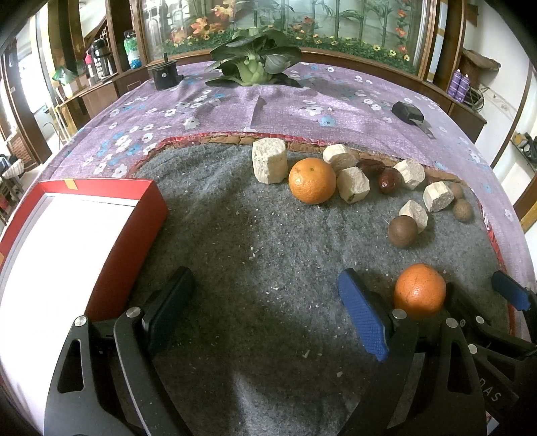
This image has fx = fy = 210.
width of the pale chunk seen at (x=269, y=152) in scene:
1.0 in.
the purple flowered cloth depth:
9.6 in.
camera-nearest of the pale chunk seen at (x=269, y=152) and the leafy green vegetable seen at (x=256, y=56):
The pale chunk.
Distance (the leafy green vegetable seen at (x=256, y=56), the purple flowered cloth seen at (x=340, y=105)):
6.3 in.
